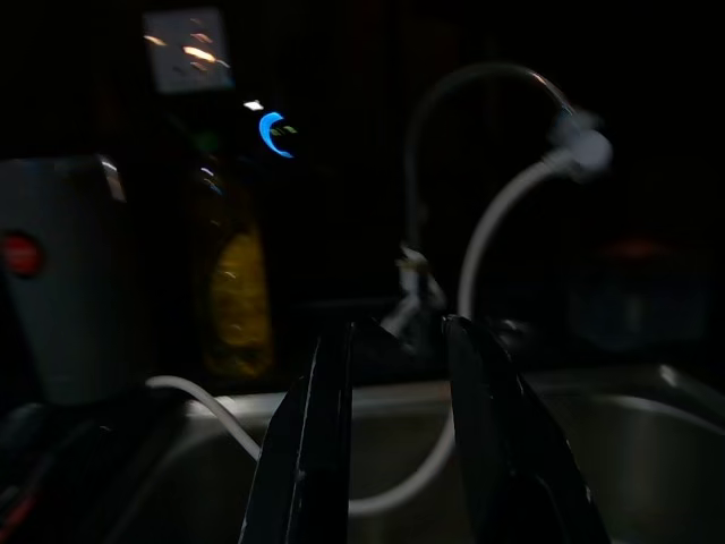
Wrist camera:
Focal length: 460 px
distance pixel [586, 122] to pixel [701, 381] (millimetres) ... 267
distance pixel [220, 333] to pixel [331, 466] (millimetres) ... 458
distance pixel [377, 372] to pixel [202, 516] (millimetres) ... 206
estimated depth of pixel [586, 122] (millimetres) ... 374
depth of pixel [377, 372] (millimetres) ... 474
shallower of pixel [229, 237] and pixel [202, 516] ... pixel [202, 516]
